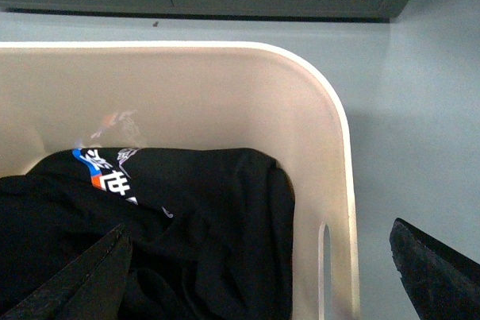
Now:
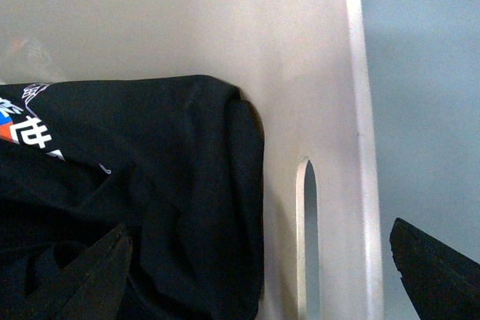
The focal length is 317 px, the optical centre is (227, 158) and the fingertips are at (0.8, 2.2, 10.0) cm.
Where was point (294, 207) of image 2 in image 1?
[317, 251]
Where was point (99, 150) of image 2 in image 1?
[166, 199]
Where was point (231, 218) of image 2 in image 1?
[270, 257]
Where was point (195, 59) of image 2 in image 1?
[245, 138]
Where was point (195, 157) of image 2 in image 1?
[243, 210]
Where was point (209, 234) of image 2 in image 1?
[253, 269]
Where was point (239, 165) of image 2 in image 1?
[276, 218]
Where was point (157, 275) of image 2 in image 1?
[211, 299]
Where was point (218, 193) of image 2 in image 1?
[261, 238]
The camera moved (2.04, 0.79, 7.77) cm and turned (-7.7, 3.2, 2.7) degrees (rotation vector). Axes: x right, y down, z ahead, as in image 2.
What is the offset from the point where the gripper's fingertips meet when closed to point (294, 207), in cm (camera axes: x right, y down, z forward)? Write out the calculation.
In image 1: (317, 251)
Lens distortion: small
Corrected for the turn = (317, 251) rotated by (7.7, -3.2, -2.7) degrees = (299, 202)
Shift in x = 299 - 294 = 5 px, too small to triangulate
Depth by eye ≈ 12.4 cm
Right of the camera = (x - centre x) × depth / focal length = (294 - 227) × 12.4 / 317 = 2.6 cm
Down from the camera = (y - centre y) × depth / focal length = (207 - 158) × 12.4 / 317 = 1.9 cm
Offset = (right, down, depth) - fingertips = (2.6, 1.9, 12.4) - (0.8, 2.2, 10.0) = (1.8, -0.3, 2.4) cm
Would the fingertips close on that exact spot? no
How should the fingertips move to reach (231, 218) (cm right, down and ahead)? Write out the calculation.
In image 1: (270, 257)
Lens distortion: small
Corrected for the turn = (270, 257) rotated by (7.7, -3.2, -2.7) degrees = (254, 210)
Shift in x = 254 - 231 = 23 px
Pixels from centre = 254 - 227 = 27 px
Depth = (focal length × move right - pixels from centre × move ahead) / shift = (317 × 2.04 - 27 × 7.77) / 23 = (646.68 - 209.79) / 23 = 436.89 / 23 = 19.0 cm
Right of the camera = (x - centre x) × depth / focal length = (231 - 227) × 19.0 / 317 = 0.2 cm
Down from the camera = (y - centre y) × depth / focal length = (218 - 158) × 19.0 / 317 = 3.6 cm
Offset = (right, down, depth) - fingertips = (0.2, 3.6, 19.0) - (0.8, 2.2, 10.0) = (-0.6, 1.4, 9.0) cm
Would the fingertips close on that exact spot? no
